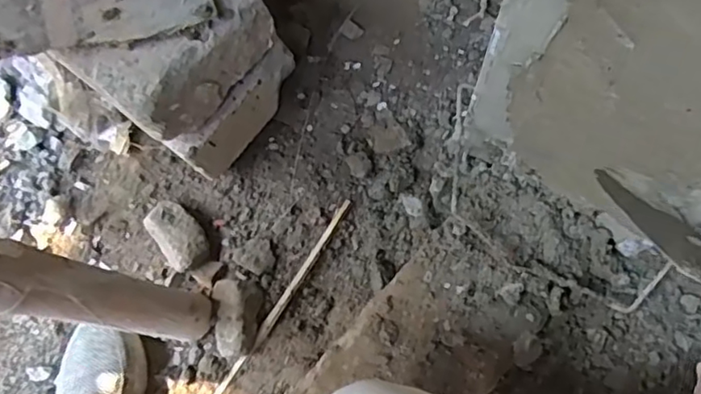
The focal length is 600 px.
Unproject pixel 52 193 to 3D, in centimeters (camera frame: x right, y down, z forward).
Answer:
(-41.1, -0.6, 87.3)

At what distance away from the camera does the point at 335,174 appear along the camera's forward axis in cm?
85.0

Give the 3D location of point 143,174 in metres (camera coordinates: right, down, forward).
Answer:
(-0.285, -0.033, 0.865)

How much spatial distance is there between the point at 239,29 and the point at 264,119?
18.3 cm

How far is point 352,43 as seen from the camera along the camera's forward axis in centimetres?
86.9

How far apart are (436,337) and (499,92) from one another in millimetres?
266

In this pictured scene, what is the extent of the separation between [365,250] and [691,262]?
0.453 m

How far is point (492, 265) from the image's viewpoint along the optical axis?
64.3cm

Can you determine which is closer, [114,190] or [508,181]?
[508,181]

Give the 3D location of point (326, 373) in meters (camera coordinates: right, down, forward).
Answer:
(-0.023, 0.183, 0.635)

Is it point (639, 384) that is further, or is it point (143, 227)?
point (143, 227)

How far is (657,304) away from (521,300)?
16.6 cm

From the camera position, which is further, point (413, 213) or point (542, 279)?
point (413, 213)

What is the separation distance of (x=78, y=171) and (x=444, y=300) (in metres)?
0.559

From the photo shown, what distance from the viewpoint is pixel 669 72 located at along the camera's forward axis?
36.7cm

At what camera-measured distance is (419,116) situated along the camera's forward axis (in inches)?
32.68

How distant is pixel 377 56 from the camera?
2.817ft

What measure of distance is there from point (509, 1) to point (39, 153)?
0.715 meters

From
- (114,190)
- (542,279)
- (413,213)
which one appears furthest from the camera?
(114,190)

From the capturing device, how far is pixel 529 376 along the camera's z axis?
2.172 ft

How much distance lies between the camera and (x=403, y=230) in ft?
2.600

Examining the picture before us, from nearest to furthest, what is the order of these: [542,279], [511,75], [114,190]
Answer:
[511,75] < [542,279] < [114,190]

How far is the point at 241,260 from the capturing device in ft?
2.701
